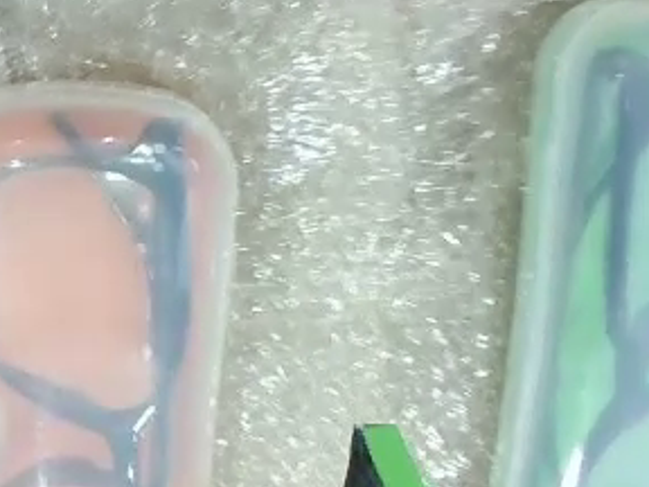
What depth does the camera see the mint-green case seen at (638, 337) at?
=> It's 18.0 cm away.
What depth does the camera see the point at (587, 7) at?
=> It's 16.3 cm away.
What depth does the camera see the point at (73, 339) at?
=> It's 18.2 cm away.
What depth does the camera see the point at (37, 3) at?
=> It's 15.5 cm away.
